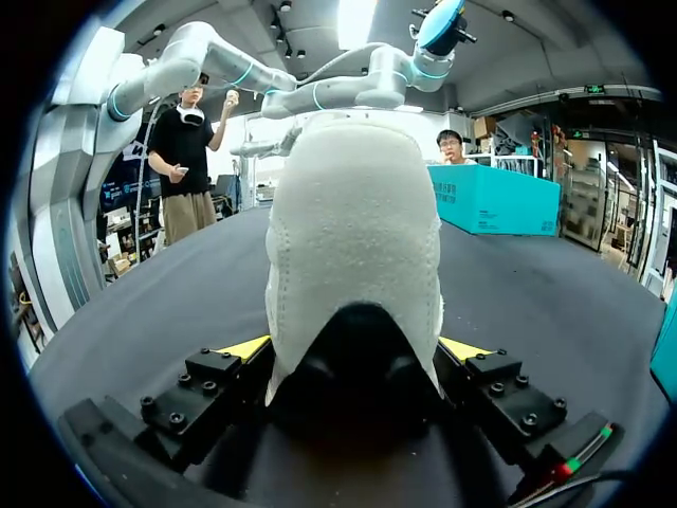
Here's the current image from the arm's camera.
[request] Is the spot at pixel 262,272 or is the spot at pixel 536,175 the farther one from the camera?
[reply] the spot at pixel 536,175
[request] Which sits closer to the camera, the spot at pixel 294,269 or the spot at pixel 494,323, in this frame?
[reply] the spot at pixel 294,269
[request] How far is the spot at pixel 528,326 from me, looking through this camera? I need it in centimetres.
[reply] 13.6 cm
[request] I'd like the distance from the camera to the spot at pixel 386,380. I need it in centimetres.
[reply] 6.8 cm
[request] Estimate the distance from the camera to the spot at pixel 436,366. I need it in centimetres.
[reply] 9.3 cm
